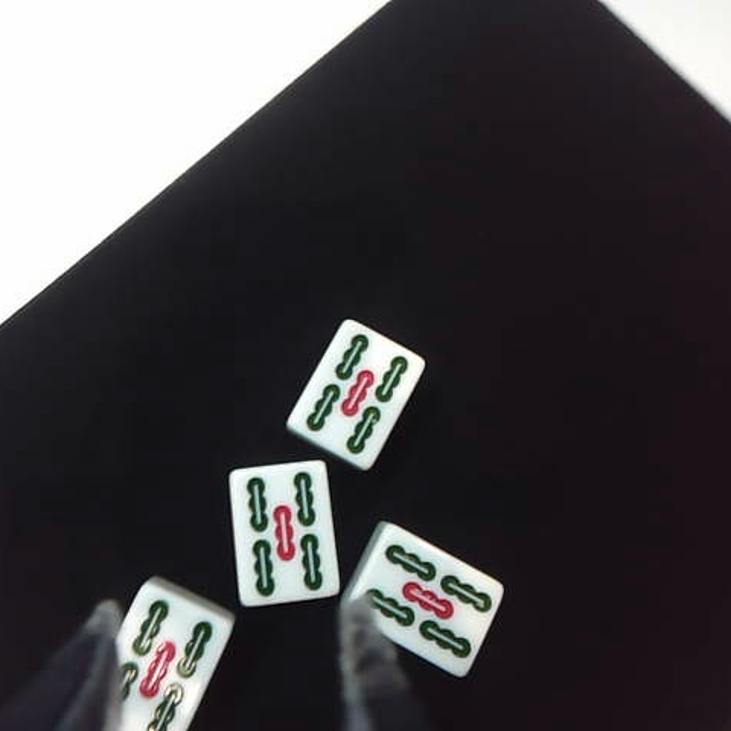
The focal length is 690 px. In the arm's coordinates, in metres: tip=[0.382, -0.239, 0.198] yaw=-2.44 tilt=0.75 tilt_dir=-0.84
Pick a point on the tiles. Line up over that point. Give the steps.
Tiles: pixel (285, 533)
Going straight down, the gripper lands at: (274, 584)
Gap right in the image ≈ 0.004 m
Gap up in the image ≈ 0.017 m
Image right, in the arm's axes = (cos(yaw), sin(yaw)) = (cos(-2.44), sin(-2.44)) = (-0.764, -0.645)
Image up, in the arm's axes = (-sin(yaw), cos(yaw)) = (0.645, -0.764)
Move = gap right × image right + gap up × image up = 0.004 × (-0.764, -0.645) + 0.017 × (0.645, -0.764) = (0.008, -0.016) m
New position = tip + move = (0.382, -0.239) + (0.008, -0.016) = (0.390, -0.255) m
Distance to move = √(0.008² + (-0.016)²) = 0.018 m
Lined up already (within 0.02 m)? 0.018 < 0.02, so yes
